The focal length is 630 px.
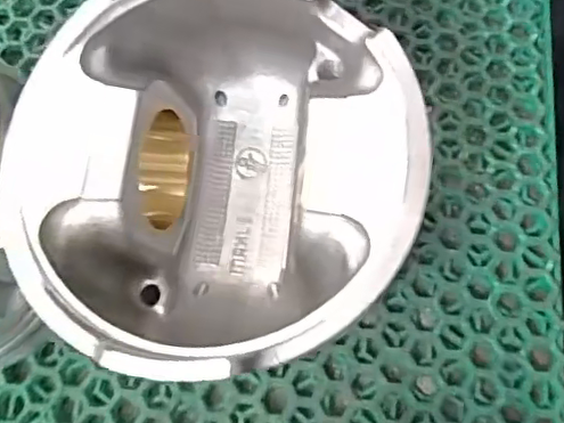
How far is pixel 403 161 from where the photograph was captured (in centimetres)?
16.7

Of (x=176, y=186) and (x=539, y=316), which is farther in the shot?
(x=539, y=316)

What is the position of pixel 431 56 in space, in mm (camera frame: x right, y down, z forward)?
(64, -67, 261)

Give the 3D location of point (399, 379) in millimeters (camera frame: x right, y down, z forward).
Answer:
(43, 59, 238)

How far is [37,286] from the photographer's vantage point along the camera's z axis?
0.538 feet

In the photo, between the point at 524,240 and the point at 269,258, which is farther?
the point at 524,240

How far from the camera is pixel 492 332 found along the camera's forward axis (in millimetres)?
236

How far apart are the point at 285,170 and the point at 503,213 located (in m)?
0.09

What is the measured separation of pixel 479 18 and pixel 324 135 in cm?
13.3

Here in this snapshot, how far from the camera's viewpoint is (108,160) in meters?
0.18

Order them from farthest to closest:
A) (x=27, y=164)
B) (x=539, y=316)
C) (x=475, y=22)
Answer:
1. (x=475, y=22)
2. (x=539, y=316)
3. (x=27, y=164)

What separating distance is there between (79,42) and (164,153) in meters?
0.04

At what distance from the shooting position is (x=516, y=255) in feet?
0.79

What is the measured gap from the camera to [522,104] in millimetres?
252

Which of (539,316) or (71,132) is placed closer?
(71,132)

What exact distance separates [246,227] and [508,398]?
0.11 m

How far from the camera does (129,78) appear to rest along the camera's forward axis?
18.7cm

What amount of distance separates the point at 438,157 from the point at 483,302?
5.8cm

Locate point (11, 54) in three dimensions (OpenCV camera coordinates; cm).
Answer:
(-11.7, -7.0, 28.2)

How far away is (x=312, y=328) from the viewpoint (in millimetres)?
156

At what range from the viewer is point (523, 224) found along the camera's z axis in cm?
24.2

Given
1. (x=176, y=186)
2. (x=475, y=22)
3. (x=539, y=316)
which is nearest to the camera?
(x=176, y=186)

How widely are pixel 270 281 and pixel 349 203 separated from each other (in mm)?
58
